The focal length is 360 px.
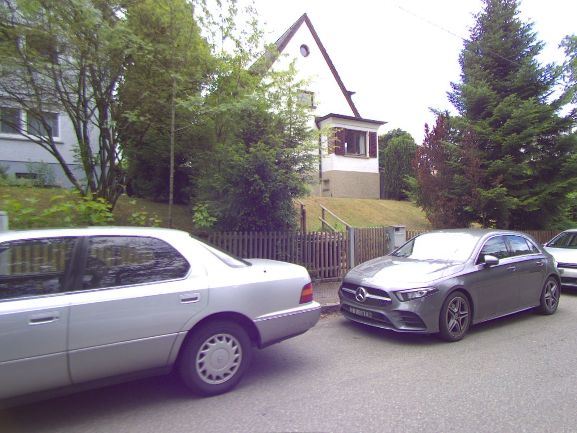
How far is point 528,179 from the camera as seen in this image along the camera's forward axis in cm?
1326

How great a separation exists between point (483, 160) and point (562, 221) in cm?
560

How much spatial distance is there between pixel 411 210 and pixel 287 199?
11.4 meters

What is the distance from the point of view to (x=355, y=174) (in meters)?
20.5

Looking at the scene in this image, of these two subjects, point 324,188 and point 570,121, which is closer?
point 570,121

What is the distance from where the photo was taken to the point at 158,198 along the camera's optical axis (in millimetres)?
13389

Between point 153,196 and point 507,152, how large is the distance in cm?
1274

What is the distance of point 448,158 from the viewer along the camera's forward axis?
1314 cm

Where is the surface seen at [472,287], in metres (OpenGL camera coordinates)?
(2.52, -0.94, -4.80)

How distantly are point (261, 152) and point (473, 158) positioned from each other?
25.6ft

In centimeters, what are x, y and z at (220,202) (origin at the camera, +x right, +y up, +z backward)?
(-133, 25, -698)

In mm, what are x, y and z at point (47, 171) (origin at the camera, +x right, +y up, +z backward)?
(-8920, 1613, -13405)

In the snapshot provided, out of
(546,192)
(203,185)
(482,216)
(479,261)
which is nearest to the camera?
(479,261)

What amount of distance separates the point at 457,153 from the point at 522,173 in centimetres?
305

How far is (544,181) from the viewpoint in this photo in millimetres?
12013

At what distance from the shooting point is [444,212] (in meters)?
12.3

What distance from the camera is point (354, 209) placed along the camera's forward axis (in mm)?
15526

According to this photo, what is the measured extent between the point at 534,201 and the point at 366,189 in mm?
9825

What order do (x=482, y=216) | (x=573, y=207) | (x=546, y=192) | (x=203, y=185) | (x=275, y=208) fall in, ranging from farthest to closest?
(x=573, y=207) > (x=482, y=216) > (x=546, y=192) > (x=203, y=185) > (x=275, y=208)

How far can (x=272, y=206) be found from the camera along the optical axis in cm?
725

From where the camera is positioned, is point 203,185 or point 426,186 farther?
point 426,186

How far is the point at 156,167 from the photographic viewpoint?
498 inches
